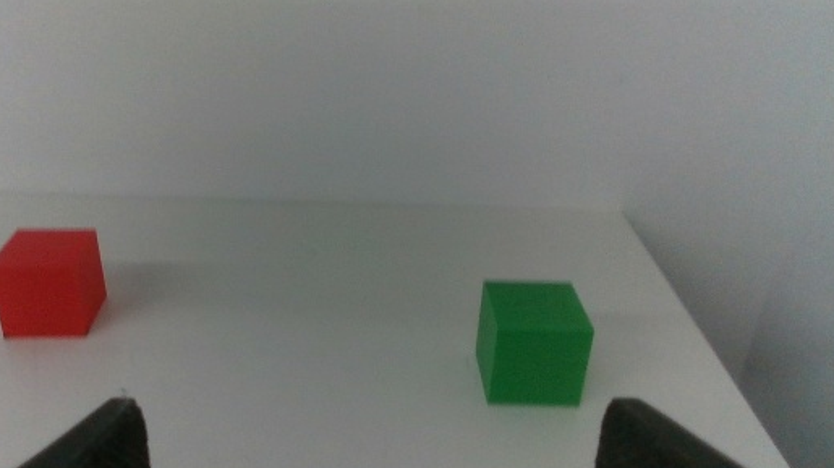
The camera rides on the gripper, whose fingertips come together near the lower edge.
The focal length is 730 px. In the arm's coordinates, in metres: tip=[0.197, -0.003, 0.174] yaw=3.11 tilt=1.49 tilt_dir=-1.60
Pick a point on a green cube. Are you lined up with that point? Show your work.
Green cube: pixel (535, 344)
Spot straight below the gripper: below the picture
Gap right in the picture ≈ 0.098 m
Gap up in the picture ≈ 0.230 m
Picture right, in the arm's axes = (cos(yaw), sin(yaw)) = (cos(3.11), sin(3.11)) = (-1.000, 0.032)
Picture up, in the arm's axes = (-sin(yaw), cos(yaw)) = (-0.032, -1.000)
Move = gap right * picture right + gap up * picture up = 0.098 * (-1.000, 0.032) + 0.230 * (-0.032, -1.000) = (-0.105, -0.227) m
New position = tip + move = (0.197, -0.003) + (-0.105, -0.227) = (0.092, -0.230) m
Distance to move = sqrt((-0.105)^2 + (-0.227)^2) = 0.250 m
Lined up (within 0.02 m)? 0.250 >= 0.02, so no
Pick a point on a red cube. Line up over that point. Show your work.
Red cube: pixel (47, 284)
Spot straight below the gripper: below the picture
Gap right in the picture ≈ -0.174 m
Gap up in the picture ≈ 0.292 m
Picture right, in the arm's axes = (cos(yaw), sin(yaw)) = (cos(3.11), sin(3.11)) = (-1.000, 0.032)
Picture up, in the arm's axes = (-sin(yaw), cos(yaw)) = (-0.032, -1.000)
Move = gap right * picture right + gap up * picture up = -0.174 * (-1.000, 0.032) + 0.292 * (-0.032, -1.000) = (0.165, -0.298) m
New position = tip + move = (0.197, -0.003) + (0.165, -0.298) = (0.362, -0.301) m
Distance to move = sqrt(0.165^2 + (-0.298)^2) = 0.341 m
Lined up to begin with (within 0.02 m)? 0.341 >= 0.02, so no
